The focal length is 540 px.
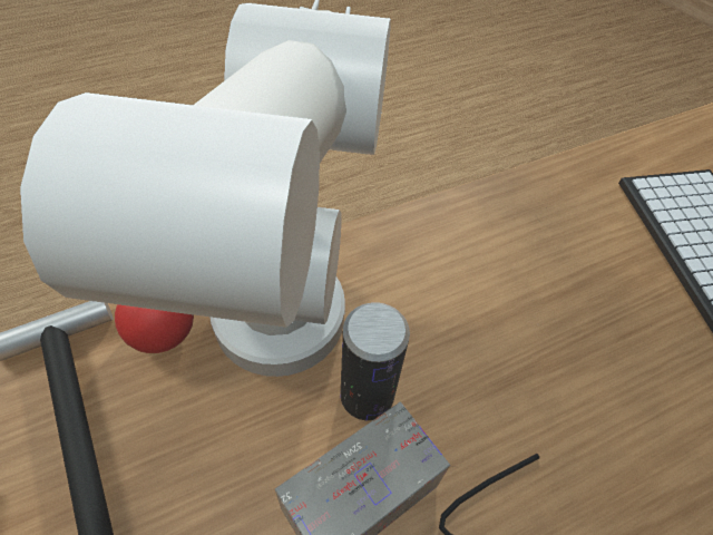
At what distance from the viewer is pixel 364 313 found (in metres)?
0.428

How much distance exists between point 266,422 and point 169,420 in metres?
0.091

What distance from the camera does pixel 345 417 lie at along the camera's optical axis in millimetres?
516

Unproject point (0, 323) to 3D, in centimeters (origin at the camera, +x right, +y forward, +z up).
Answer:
(-93.9, 141.6, -14.8)

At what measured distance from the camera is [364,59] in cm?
38.4

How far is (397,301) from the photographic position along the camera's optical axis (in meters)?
0.596

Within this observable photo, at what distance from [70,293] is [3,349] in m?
0.331

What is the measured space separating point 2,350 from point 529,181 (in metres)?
0.638

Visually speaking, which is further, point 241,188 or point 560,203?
point 560,203

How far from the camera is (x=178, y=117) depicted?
0.799 feet

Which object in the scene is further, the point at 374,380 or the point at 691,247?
the point at 691,247

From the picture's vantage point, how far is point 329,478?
0.415m

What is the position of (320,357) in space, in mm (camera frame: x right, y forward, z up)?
(-36, 537, -90)

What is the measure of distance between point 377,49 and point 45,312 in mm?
1384

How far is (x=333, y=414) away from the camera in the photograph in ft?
1.696

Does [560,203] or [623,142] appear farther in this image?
[623,142]

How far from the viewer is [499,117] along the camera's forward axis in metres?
2.010

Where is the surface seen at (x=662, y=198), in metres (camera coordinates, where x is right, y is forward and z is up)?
(0.392, 0.688, 0.088)

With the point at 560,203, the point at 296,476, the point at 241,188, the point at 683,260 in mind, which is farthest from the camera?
the point at 560,203

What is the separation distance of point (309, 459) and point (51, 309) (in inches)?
48.64

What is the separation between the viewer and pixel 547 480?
1.602ft

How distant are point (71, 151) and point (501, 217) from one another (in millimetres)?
540

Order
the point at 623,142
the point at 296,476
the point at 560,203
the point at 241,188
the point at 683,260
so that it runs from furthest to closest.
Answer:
the point at 623,142
the point at 560,203
the point at 683,260
the point at 296,476
the point at 241,188
